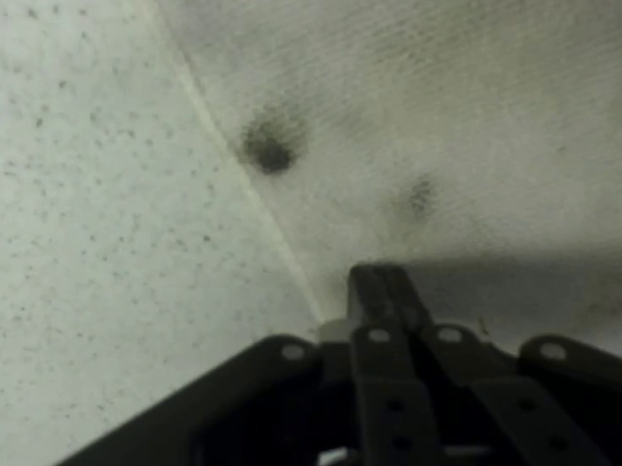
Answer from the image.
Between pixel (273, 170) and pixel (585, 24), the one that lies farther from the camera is pixel (273, 170).
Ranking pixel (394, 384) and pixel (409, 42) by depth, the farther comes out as pixel (409, 42).
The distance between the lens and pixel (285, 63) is 14.7cm.
